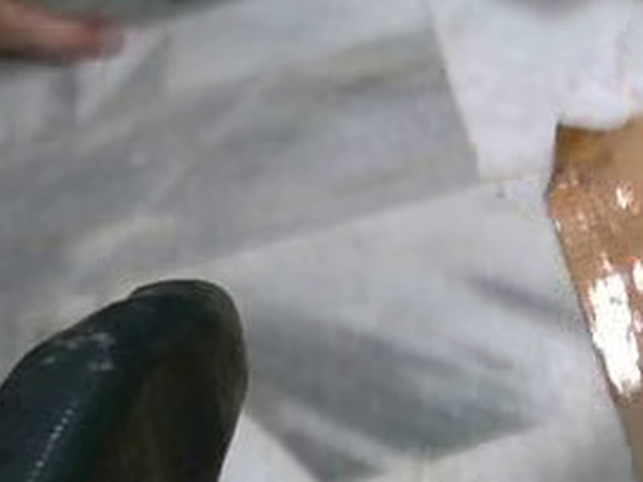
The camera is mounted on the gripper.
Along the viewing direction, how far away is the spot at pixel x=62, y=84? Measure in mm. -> Somewhere near 1326 mm.
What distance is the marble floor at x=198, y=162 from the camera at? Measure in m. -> About 1.157 m from the camera.
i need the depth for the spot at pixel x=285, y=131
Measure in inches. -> The camera is 45.4 in from the spot at pixel x=285, y=131.
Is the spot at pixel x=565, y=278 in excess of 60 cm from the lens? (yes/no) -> yes
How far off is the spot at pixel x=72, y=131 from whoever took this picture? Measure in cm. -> Estimated at 125.5 cm.
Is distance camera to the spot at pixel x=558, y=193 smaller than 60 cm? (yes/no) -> no
